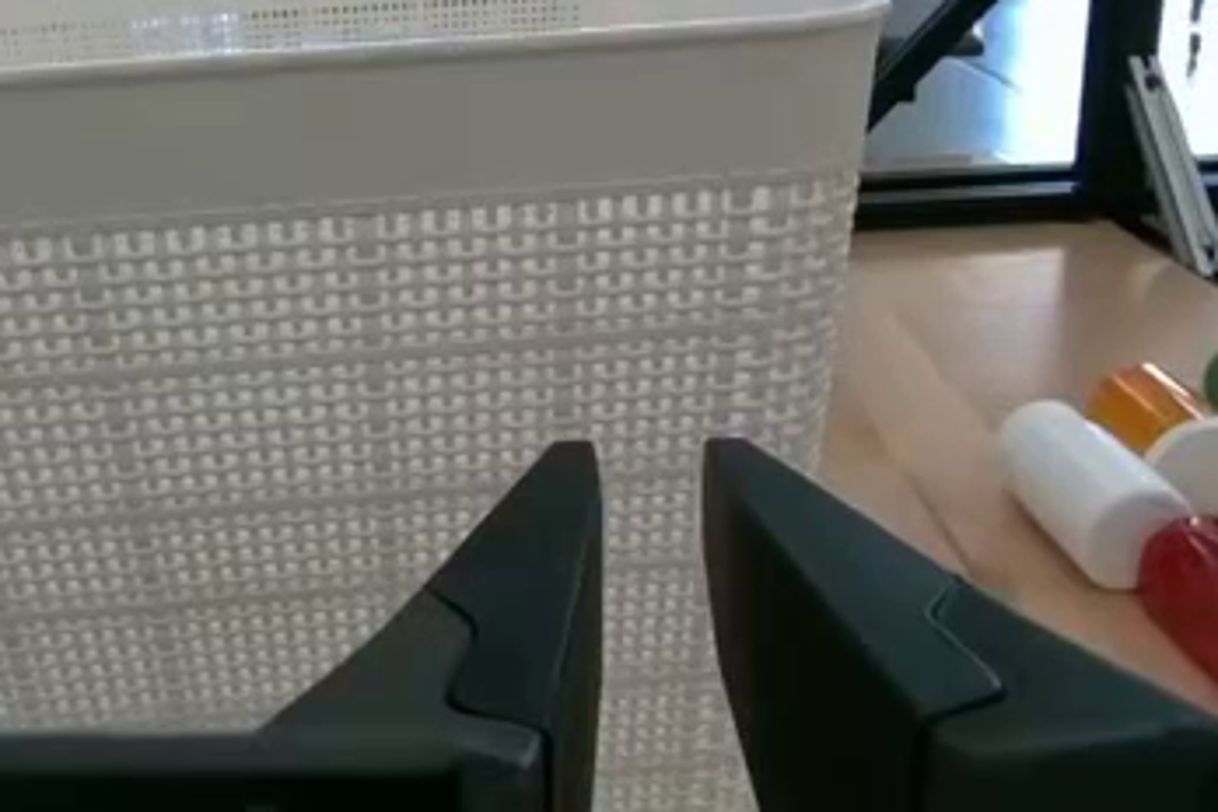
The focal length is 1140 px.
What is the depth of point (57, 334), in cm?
17.1
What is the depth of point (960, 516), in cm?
42.3
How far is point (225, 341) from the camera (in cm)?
17.4
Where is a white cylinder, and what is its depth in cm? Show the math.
Location: (1090, 488)
Opposite edges: (1047, 530), (1122, 447)
Size in pixels = sqrt((1122 - 1047)**2 + (530 - 447)**2) = 112 px
Actual size ~ 3.9 cm
Depth = focal length * actual size / size in pixels = 1140 * 3.9 / 112 = 39.7 cm
